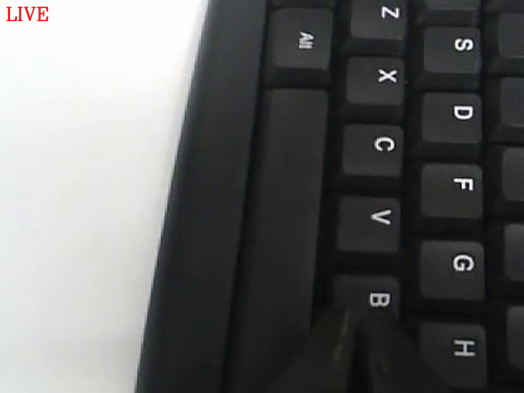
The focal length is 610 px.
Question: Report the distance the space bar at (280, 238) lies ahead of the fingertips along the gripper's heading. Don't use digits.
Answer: three centimetres

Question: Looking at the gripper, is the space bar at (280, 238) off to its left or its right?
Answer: left

